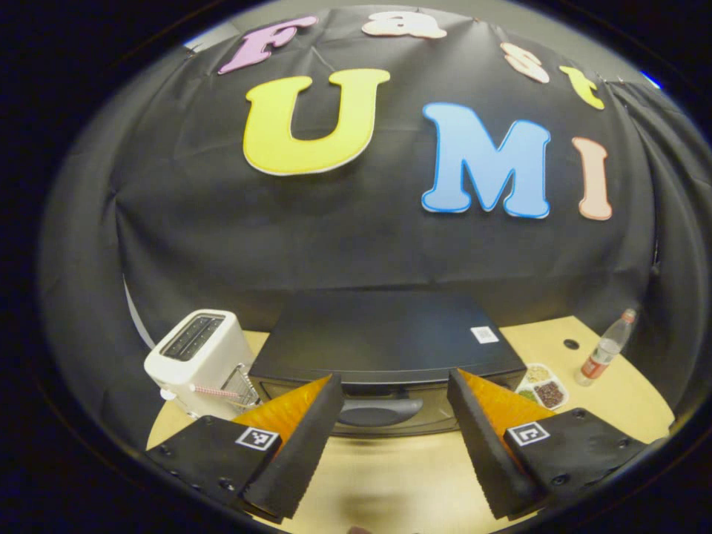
i need the depth for point (434, 314)
Round it.
35 cm.

Distance of point (584, 244) relative to point (289, 199)? Round it.
83 cm.

What's the depth to point (294, 426)? Round it.
8 cm.

How far apart, point to point, are point (559, 368) and point (294, 426)? Round it.
59 cm.

Say the depth of point (420, 180). Round it.
46 cm.

Roughly how far is point (434, 314) from point (420, 180) in the actual scene? Round it.
31 cm.

Please report the distance between the lens and point (584, 244). Round it.
46 cm.

